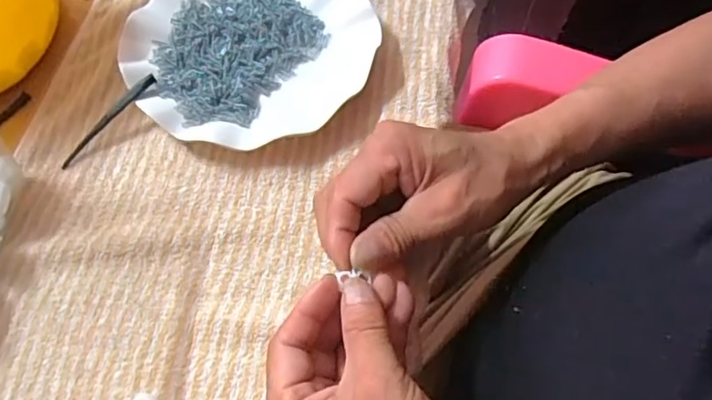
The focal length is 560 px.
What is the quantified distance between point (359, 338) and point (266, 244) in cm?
11.3

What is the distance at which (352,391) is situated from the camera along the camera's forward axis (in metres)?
0.250

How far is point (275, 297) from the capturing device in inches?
13.47

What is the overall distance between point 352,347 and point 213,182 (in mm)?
166

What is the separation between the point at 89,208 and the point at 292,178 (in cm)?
13.9

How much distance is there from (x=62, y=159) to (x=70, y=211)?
0.043m

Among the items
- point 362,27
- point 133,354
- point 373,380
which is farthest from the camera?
point 362,27

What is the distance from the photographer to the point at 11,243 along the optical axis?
34.9cm

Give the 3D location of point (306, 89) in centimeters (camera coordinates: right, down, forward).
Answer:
(-3.7, -8.2, 40.4)

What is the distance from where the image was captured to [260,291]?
0.344 metres

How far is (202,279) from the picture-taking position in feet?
1.137

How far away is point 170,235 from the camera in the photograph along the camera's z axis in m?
0.355

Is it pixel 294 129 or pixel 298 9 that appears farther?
pixel 298 9

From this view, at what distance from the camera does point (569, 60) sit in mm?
440

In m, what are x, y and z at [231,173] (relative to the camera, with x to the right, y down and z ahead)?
(-0.086, -0.018, 0.377)

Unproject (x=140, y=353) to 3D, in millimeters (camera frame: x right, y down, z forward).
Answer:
(-128, 91, 327)

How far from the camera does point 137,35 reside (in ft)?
1.342

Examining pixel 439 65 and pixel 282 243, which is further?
pixel 439 65

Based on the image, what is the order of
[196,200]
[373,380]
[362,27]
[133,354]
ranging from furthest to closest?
[362,27] → [196,200] → [133,354] → [373,380]

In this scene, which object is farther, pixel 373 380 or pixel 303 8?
pixel 303 8

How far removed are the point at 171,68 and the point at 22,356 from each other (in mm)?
214

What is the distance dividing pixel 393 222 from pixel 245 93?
0.529 ft

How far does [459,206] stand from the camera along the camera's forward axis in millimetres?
292
